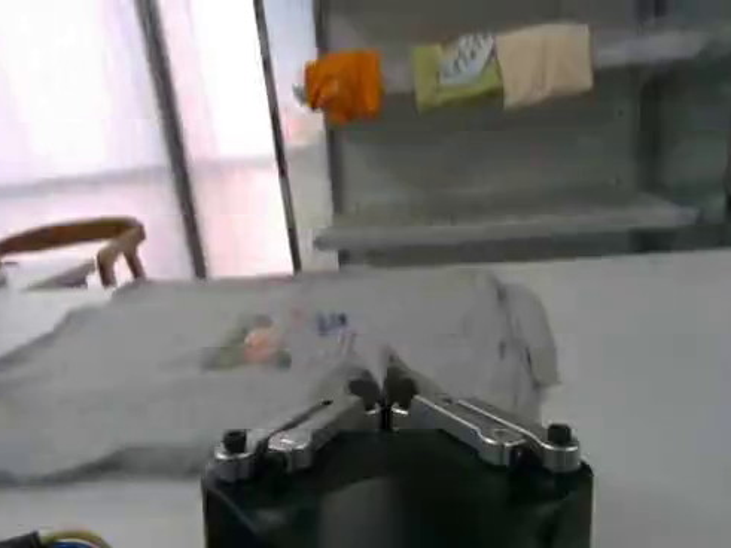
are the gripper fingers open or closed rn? Closed, or very nearly.
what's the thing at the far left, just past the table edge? It looks like a wooden chair with a curved back.
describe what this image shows A gripper points at a grey garment with a printed design laid on a white table, with a wooden chair, bright windows and a grey shelf unit holding a few folded cloths behind it.
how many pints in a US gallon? There are 8 US pints in a US gallon.
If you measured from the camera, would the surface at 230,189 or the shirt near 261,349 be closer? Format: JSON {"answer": "shirt near 261,349"}
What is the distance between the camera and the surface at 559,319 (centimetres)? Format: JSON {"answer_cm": 48.0}
